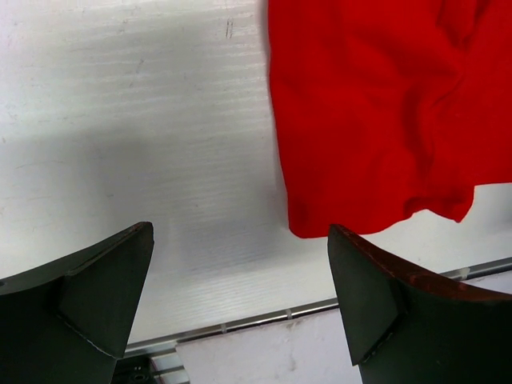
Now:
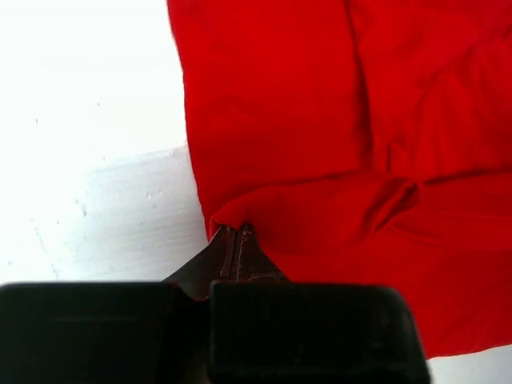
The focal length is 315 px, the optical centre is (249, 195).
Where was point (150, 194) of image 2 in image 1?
out of view
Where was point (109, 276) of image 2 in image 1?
out of view
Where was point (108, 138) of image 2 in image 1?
out of view
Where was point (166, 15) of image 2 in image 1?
out of view
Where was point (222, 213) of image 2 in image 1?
moved
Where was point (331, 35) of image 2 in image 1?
out of view
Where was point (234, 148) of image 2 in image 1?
out of view
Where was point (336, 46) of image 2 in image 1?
out of view
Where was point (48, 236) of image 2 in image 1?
out of view
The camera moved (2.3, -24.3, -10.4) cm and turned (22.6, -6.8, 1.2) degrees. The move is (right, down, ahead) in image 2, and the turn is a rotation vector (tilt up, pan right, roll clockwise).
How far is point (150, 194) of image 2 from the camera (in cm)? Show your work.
Match in image 1: out of view, so can't triangulate
Depth by eye ≈ 19.7 cm
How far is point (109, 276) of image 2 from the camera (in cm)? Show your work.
Match in image 1: out of view, so can't triangulate
Depth by eye ≈ 20.4 cm
